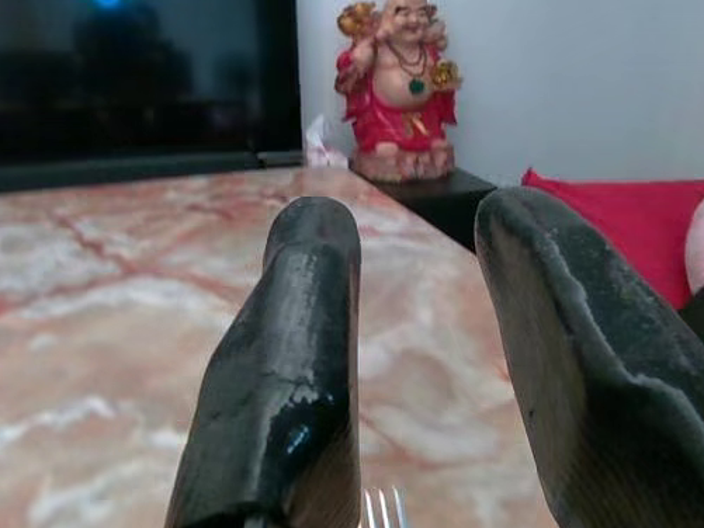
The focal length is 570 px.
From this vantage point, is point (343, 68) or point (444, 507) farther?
point (343, 68)

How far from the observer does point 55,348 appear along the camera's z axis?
389mm

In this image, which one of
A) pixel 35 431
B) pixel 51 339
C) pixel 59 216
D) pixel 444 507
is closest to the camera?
pixel 444 507

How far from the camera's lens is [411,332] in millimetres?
399

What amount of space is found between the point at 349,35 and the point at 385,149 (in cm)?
30.8

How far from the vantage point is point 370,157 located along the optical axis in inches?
56.62

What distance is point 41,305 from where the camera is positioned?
0.451m

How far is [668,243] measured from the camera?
847mm

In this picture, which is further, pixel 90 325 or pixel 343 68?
pixel 343 68

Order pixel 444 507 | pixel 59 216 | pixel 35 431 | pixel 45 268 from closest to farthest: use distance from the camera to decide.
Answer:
pixel 444 507 < pixel 35 431 < pixel 45 268 < pixel 59 216

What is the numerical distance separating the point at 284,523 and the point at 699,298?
713 mm

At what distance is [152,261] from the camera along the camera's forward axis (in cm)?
53.1

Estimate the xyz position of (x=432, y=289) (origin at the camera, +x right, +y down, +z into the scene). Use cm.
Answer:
(6.5, 2.1, 45.9)

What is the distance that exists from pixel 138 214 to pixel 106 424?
0.413 m

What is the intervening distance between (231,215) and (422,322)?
0.334 m

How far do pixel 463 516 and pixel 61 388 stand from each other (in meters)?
0.246

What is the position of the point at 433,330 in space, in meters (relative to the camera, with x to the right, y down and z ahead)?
(0.057, 0.046, 0.400)

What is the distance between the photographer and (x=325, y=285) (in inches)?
2.74

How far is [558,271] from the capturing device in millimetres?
69

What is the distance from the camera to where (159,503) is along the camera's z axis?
26.1cm

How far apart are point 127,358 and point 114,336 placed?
3.6cm

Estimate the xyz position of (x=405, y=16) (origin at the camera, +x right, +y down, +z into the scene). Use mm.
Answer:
(132, -612, 1360)

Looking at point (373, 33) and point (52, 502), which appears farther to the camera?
point (373, 33)
